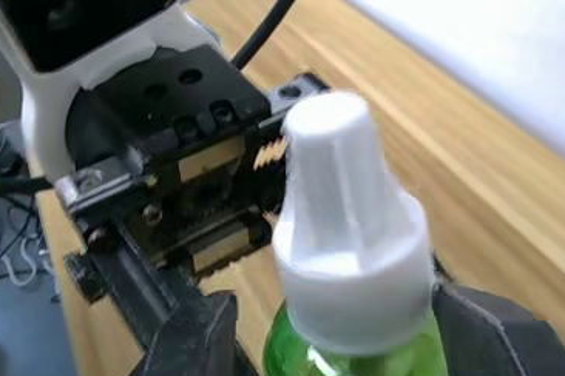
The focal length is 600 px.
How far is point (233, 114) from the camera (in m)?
0.15
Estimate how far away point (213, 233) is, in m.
0.17
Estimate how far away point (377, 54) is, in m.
0.45
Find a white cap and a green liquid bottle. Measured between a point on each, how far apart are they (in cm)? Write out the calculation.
White cap: pixel (352, 235), depth ≈ 8.8 cm
Green liquid bottle: pixel (355, 365), depth ≈ 10.2 cm
Difference in the image plane ≈ 2.2 cm
Depth difference = 10.2 - 8.8 = 1.4 cm
Straight-line distance = sqrt(difference in the image plane^2 + depth difference^2) = sqrt(2.2^2 + 1.4^2) = 2.6 cm
